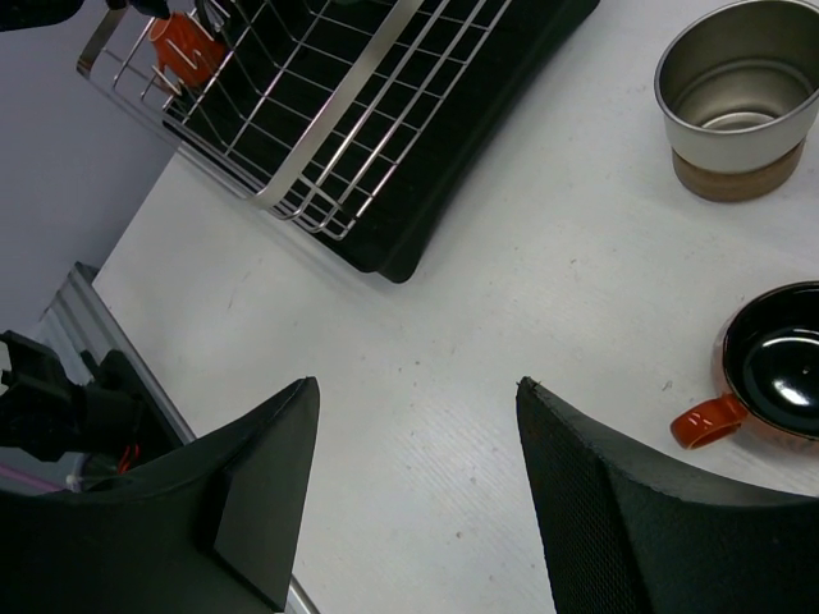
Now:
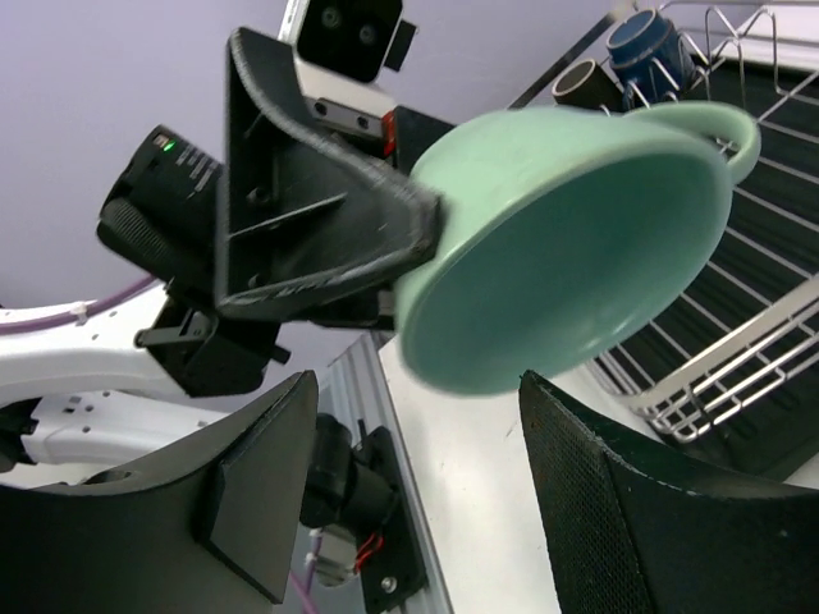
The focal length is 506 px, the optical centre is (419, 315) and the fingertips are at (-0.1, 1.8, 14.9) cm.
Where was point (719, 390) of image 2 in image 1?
[343, 182]
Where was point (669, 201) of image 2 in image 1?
out of view
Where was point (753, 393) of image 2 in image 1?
[377, 183]
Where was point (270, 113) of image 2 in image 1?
out of view
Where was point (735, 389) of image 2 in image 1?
[355, 179]
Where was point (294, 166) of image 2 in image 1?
out of view
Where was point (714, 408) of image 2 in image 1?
[345, 200]
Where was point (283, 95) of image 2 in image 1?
out of view
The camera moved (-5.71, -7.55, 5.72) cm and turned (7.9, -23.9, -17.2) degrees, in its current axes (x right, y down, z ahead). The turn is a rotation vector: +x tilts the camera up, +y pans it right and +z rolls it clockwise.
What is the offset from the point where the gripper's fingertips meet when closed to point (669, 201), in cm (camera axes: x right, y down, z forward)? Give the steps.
In image 1: out of view, so can't triangulate
Depth by eye ≈ 14.3 cm
Right of the camera = (x − centre x) × depth ÷ focal length = (669 − 419) × 14.3 ÷ 506 = 7.1 cm
Down from the camera = (y − centre y) × depth ÷ focal length = (201 − 315) × 14.3 ÷ 506 = -3.2 cm
From the fingertips = (right, down, depth) − fingertips = (7.1, -3.2, 14.3) − (-0.1, 1.8, 14.9) = (7.2, -5.0, -0.6) cm
Between the fingers? no
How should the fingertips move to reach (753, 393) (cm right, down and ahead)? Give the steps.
In image 1: (377, 183)
Lens distortion: small
Without the rotation = (377, 183) rotated by (-7.9, 23.9, 17.2) degrees = (623, 275)
Disparity in x = 623 − 753 = -130 px
Pixels from centre = 623 − 419 = 204 px
Depth = (focal length × move right − pixels from centre × move ahead) ÷ disparity = (506 × (-5.71) − 204 × 5.72) ÷ (-130) = (-2889.26 − 1166.88) ÷ (-130) = -4056.14 ÷ (-130) = 31.2 cm
Right of the camera ≈ 20.9 cm
Down from the camera ≈ 4.9 cm
From the fingertips = (right, down, depth) − fingertips = (20.9, 4.9, 31.2) − (-0.1, 1.8, 14.9) = (21.0, 3.1, 16.3) cm
Between the fingers? no
